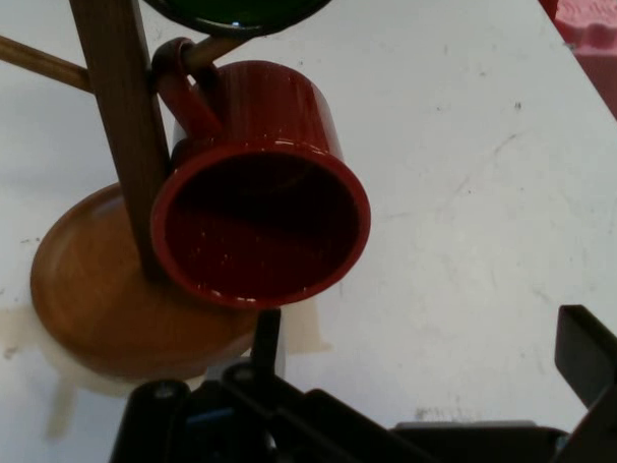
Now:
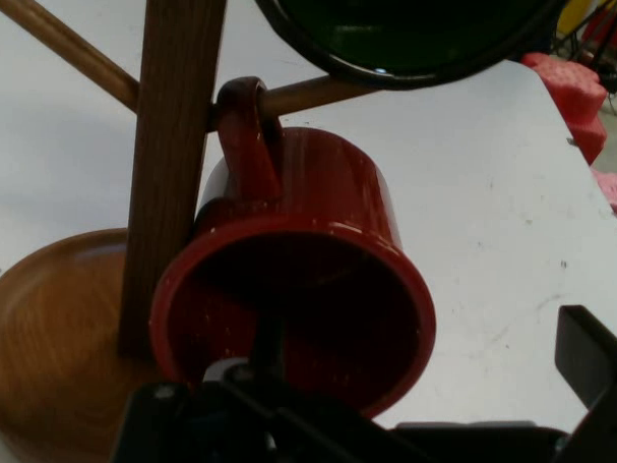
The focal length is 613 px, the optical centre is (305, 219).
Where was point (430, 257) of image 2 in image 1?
[395, 133]
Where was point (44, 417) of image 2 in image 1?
[104, 337]
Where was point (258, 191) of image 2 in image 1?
[204, 131]
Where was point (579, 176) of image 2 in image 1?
[530, 15]
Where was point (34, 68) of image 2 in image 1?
hidden
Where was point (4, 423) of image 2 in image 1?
[77, 349]
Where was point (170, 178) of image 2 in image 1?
[136, 137]
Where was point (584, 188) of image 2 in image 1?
[535, 26]
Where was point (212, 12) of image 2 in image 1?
[122, 5]
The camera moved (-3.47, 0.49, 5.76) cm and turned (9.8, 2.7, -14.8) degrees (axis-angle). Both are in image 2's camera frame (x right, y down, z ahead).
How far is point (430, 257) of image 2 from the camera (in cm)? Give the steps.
Match in image 1: (395, 133)
Lens distortion: small
With the camera's turn undone = (395, 133) rotated by (-9.8, -2.7, 14.8) degrees = (371, 259)
Parallax in x = 371 - 430 = -59 px
Pixels from centre = 371 - 305 = 66 px
Depth = (focal length · move right - pixels from centre · move ahead) / parallax = (613 · (-3.47) - 66 · 5.76) / (-59) = (-2127.11 - 380.16) / (-59) = -2507.27 / (-59) = 42.5 cm
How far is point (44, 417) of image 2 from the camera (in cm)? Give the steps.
Match in image 1: (104, 337)
Lens distortion: small
With the camera's turn undone = (104, 337) rotated by (-9.8, -2.7, 14.8) degrees = (23, 389)
Parallax in y = 389 - 417 = -28 px
Pixels from centre = 389 - 219 = 170 px
Depth = (focal length · move down - pixels from centre · move ahead) / parallax = (613 · 0.49 - 170 · 5.76) / (-28) = (300.37 - 979.2) / (-28) = -678.83 / (-28) = 24.2 cm
